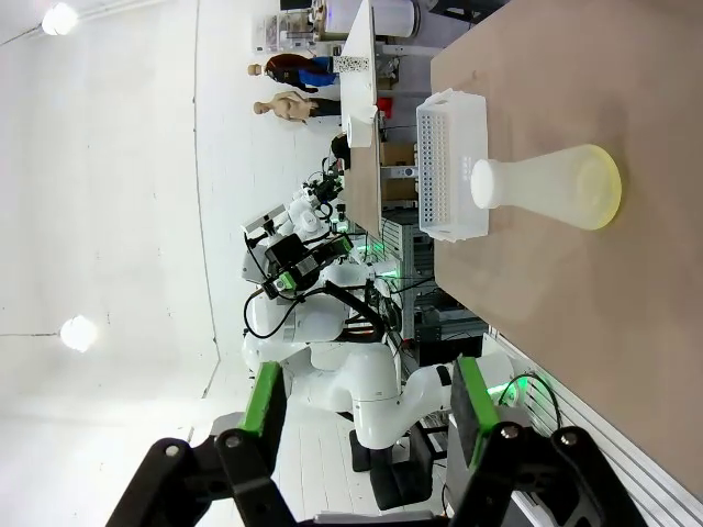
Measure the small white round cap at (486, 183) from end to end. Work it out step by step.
True size ≈ 5.0 cm
Edge pixels: (486, 159), (486, 208)
Apparent size = 208 − 159 = 49 px
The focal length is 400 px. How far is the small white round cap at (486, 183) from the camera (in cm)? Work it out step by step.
Distance from the camera = focal length × true size ÷ apparent size = 400 × 5.0 ÷ 49 = 40.8 cm
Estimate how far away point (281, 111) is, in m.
4.024
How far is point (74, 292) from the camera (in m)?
4.180
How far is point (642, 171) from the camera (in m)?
0.344
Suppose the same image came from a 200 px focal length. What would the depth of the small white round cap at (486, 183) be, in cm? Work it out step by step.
Distance from the camera = focal length × true size ÷ apparent size = 200 × 5.0 ÷ 49 = 20.4 cm
